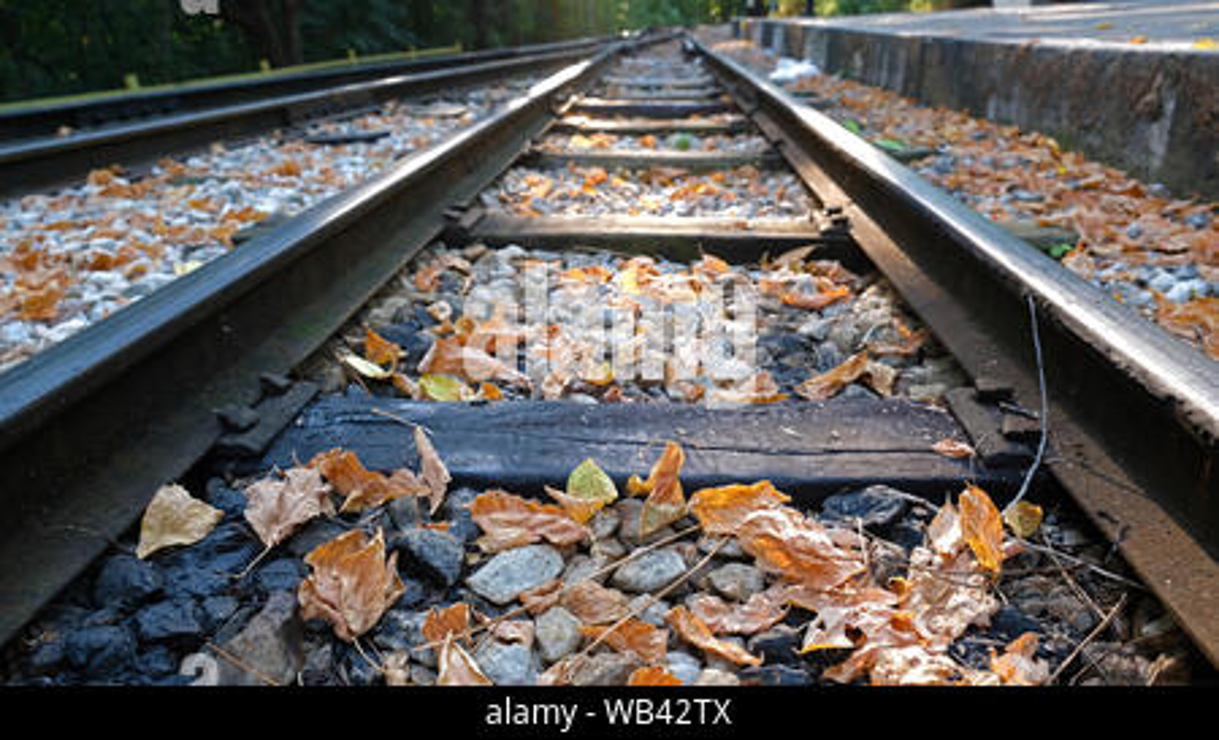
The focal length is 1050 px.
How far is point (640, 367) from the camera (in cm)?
115.7
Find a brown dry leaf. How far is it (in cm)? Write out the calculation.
Location: (521, 521)
Opposite edges: (469, 513), (586, 532)
Apparent size = √((586 - 469)² + (532 - 513)²) = 119 px
Actual size ≈ 9.5 cm
Depth = focal length × actual size / apparent size = 1050 × 9.5 / 119 = 83.8 cm
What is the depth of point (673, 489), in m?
0.876
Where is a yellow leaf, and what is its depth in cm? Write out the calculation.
Location: (350, 584)
Opposite edges: (329, 622), (380, 532)
Apparent size = √((380 - 329)² + (622 - 532)²) = 103 px
Actual size ≈ 7.7 cm
Depth = focal length × actual size / apparent size = 1050 × 7.7 / 103 = 78.5 cm
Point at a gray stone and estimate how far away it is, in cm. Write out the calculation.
Location: (516, 573)
Opposite edges: (469, 586), (562, 557)
Apparent size = √((562 - 469)² + (586 - 557)²) = 97 px
Actual size ≈ 7.4 cm
Depth = focal length × actual size / apparent size = 1050 × 7.4 / 97 = 80.1 cm
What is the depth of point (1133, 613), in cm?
74.7
